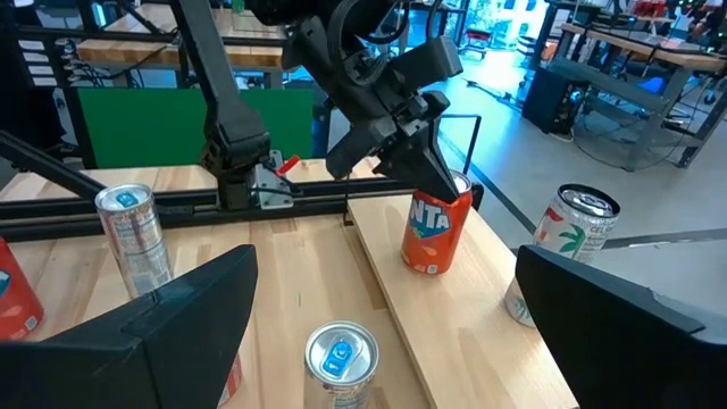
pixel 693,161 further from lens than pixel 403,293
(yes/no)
Yes

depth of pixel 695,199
2.55 metres

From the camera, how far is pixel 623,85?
2.76 metres

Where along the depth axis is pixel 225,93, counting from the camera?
0.49 metres

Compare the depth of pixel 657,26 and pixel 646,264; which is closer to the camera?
Pixel 646,264

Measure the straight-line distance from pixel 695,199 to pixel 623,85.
0.95 metres

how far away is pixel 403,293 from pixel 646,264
2.09 metres

